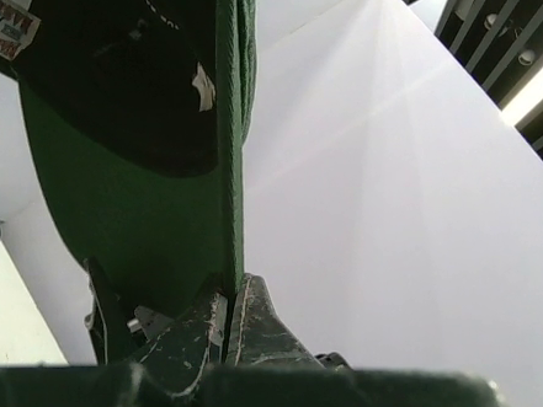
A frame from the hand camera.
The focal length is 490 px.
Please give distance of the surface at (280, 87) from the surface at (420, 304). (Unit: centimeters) Around 50.7 cm.
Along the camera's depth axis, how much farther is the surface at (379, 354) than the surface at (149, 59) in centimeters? Just about 66.5 cm.
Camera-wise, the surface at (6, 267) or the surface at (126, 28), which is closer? The surface at (126, 28).
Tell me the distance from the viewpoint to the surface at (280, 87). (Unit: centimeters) 100.6 cm, roughly.
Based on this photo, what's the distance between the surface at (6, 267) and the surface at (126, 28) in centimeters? I'd say 81.0 cm.
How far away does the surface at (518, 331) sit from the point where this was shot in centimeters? Depth: 86.5 cm.
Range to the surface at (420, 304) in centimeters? Close to 88.2 cm.
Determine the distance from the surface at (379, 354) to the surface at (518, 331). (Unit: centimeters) The distance is about 25.4 cm.
